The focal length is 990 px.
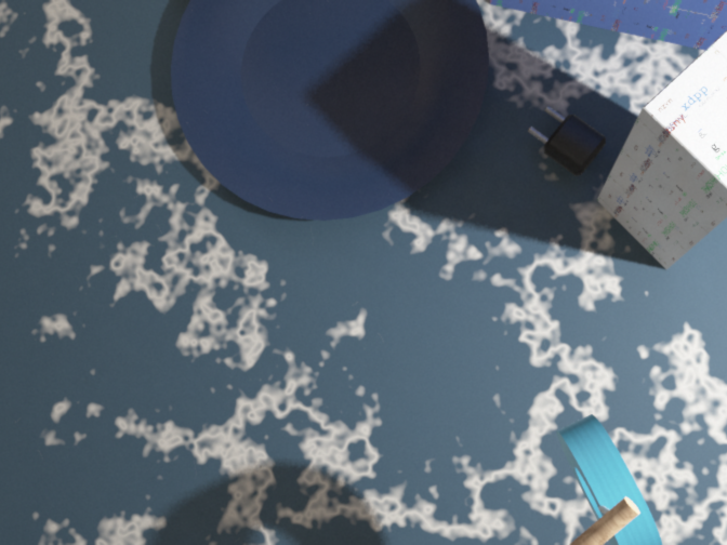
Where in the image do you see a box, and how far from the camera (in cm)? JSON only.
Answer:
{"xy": [713, 141], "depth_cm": 48.8}

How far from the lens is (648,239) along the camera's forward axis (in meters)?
0.663

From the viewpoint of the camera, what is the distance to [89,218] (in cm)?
73.9

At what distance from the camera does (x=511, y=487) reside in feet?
2.207

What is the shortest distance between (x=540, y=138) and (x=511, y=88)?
0.156ft

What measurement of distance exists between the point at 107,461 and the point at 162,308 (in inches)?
4.53

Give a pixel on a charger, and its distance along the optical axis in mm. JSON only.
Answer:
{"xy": [571, 143], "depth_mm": 684}

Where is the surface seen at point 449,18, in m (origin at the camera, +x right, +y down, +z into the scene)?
(0.062, -0.183, 0.717)

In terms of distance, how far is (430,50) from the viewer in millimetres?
721

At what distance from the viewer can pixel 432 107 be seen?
2.332ft

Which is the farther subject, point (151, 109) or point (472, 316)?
point (151, 109)

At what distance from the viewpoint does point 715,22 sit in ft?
2.153

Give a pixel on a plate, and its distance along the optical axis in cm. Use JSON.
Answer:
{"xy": [328, 97], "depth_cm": 72.7}

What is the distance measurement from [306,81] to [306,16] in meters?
0.050

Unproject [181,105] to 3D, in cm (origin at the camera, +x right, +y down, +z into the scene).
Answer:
(-13.3, -12.2, 72.7)

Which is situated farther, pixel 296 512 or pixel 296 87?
pixel 296 87

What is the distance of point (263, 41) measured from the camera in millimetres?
740

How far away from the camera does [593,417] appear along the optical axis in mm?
480

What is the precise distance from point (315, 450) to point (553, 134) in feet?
0.902
